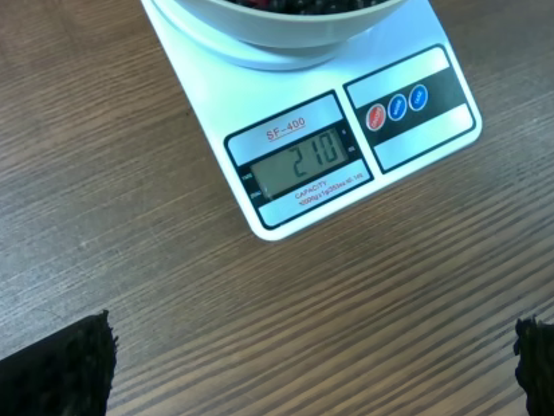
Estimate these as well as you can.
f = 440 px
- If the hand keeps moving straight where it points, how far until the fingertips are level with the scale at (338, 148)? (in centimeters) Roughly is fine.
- Approx. 16 cm
